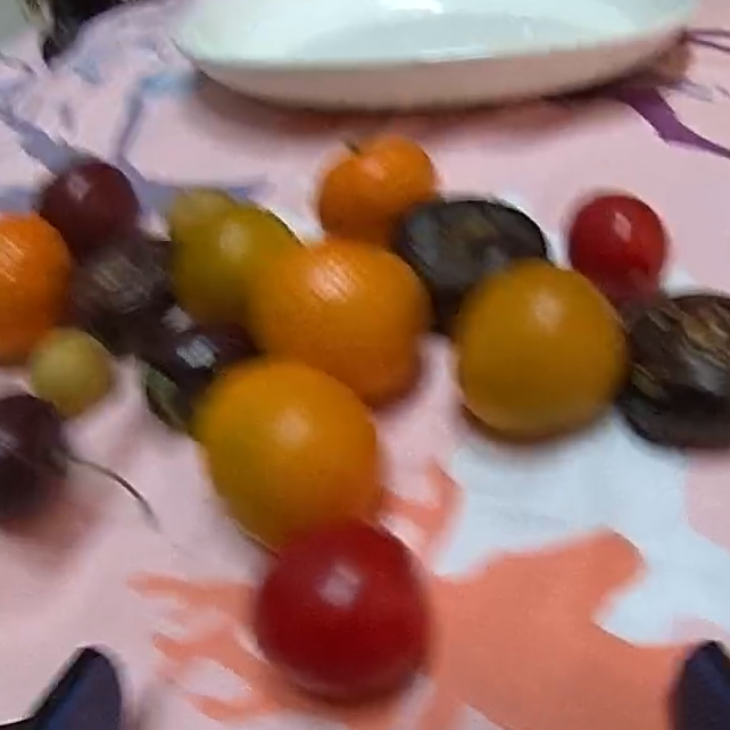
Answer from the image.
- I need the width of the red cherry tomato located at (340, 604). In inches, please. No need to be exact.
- 1 inch
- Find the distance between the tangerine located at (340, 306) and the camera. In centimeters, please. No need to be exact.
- 15 centimeters
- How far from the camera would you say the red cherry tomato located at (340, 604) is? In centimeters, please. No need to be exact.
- 11 centimeters
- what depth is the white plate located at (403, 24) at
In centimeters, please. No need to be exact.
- 33 centimeters
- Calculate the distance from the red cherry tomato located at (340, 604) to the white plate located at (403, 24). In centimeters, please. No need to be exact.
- 34 centimeters
